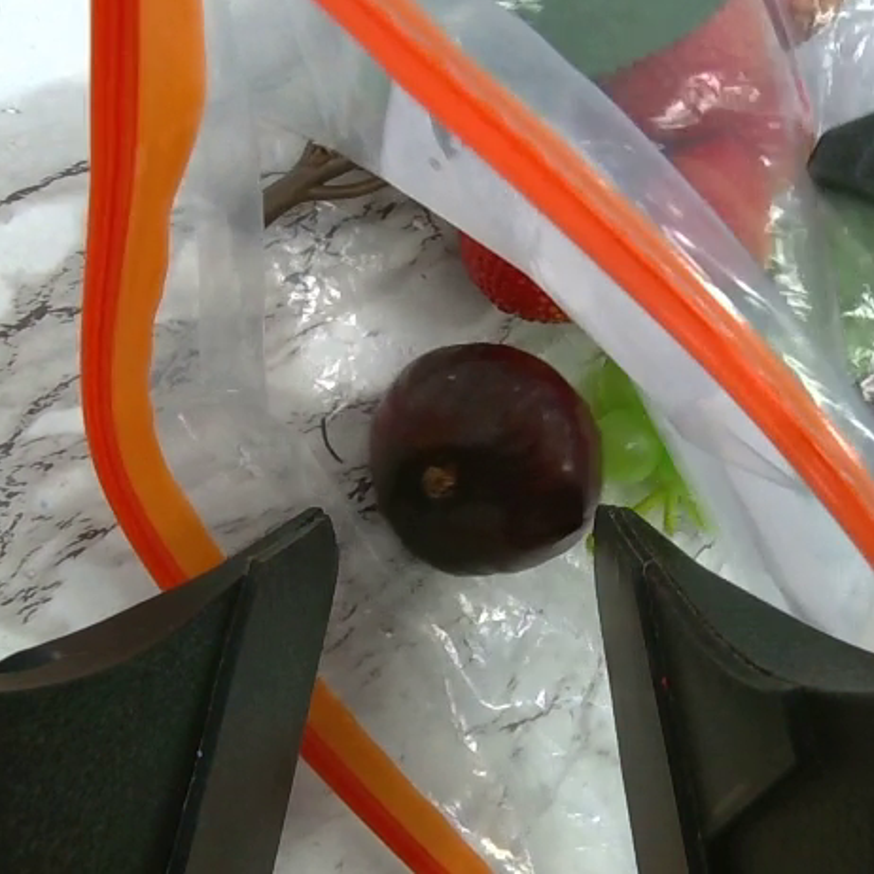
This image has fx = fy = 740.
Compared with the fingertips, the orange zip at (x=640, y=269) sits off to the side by 2.5 cm to the right.
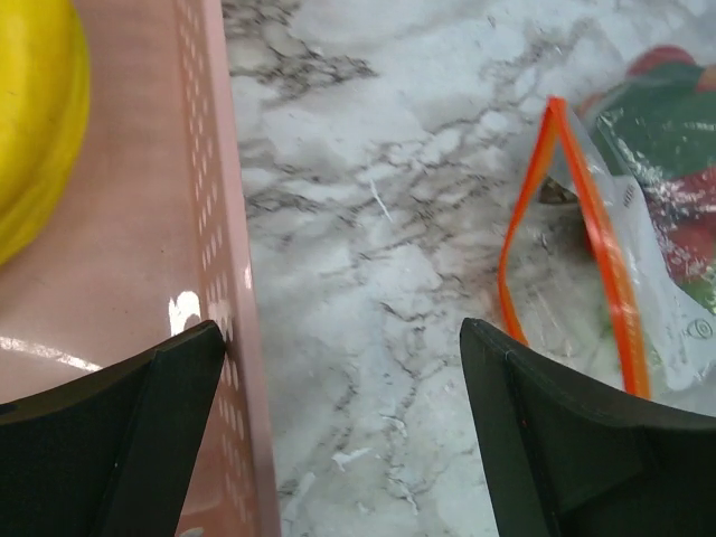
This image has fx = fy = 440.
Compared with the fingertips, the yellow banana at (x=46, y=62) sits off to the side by 9.9 cm to the left.
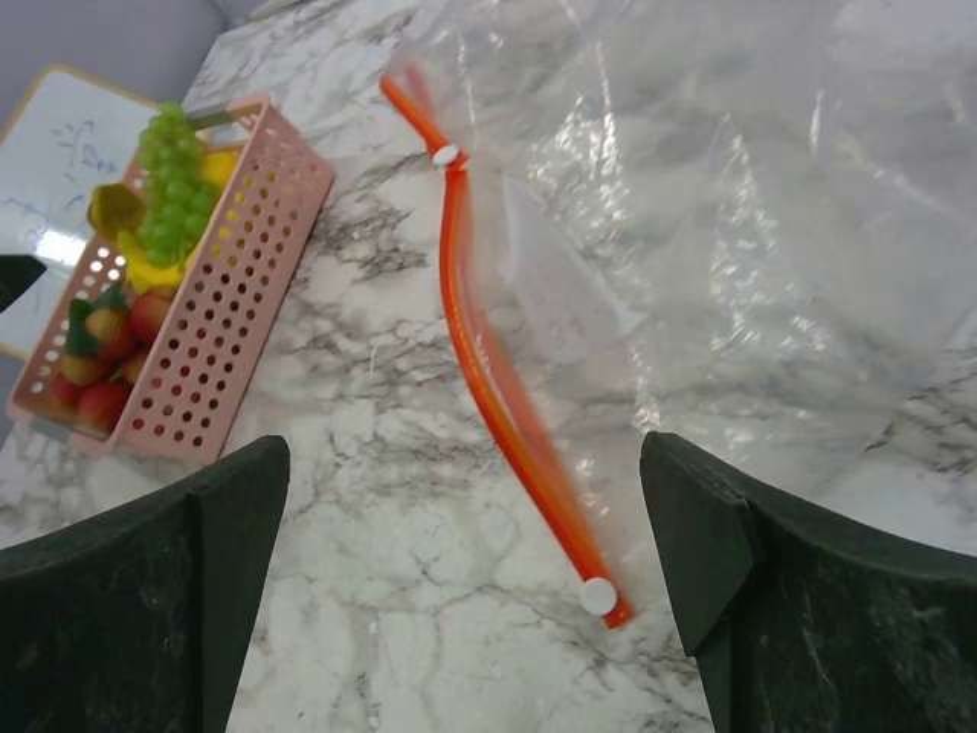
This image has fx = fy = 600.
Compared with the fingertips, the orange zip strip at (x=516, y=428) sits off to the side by 2.2 cm to the right.
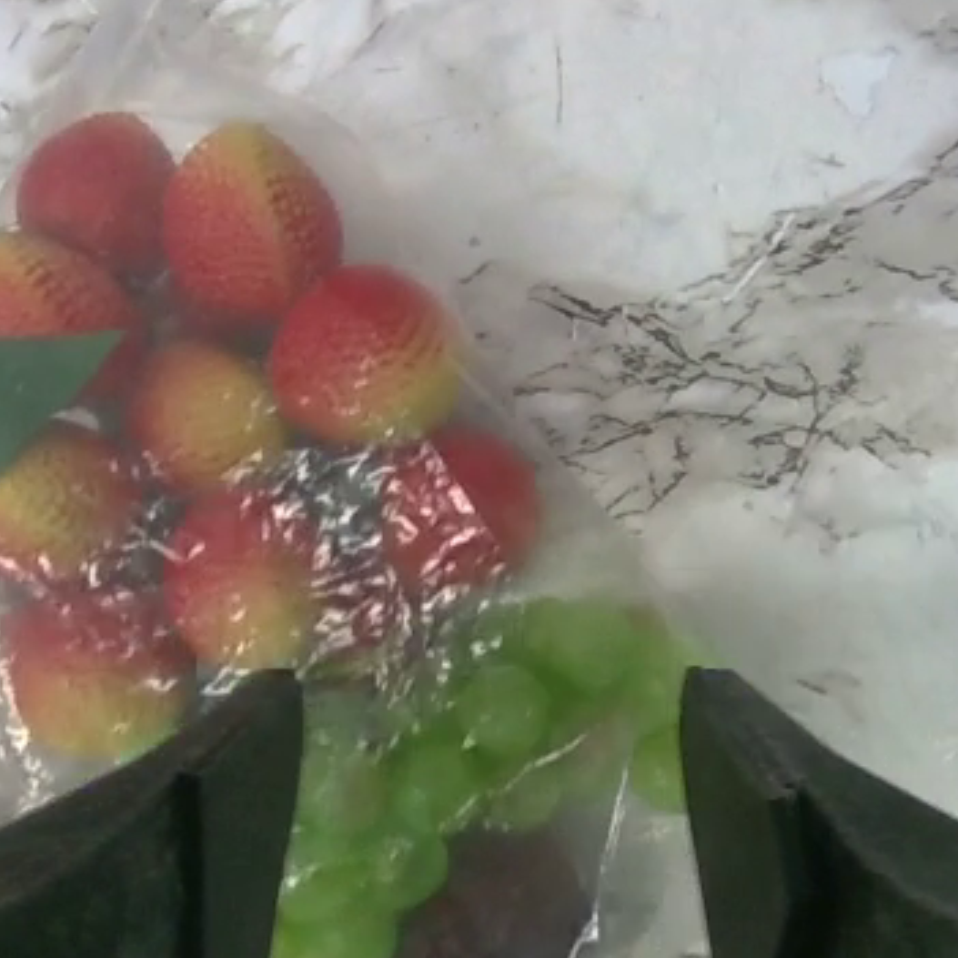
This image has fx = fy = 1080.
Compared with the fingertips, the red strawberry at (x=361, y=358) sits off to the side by 2.6 cm to the left.
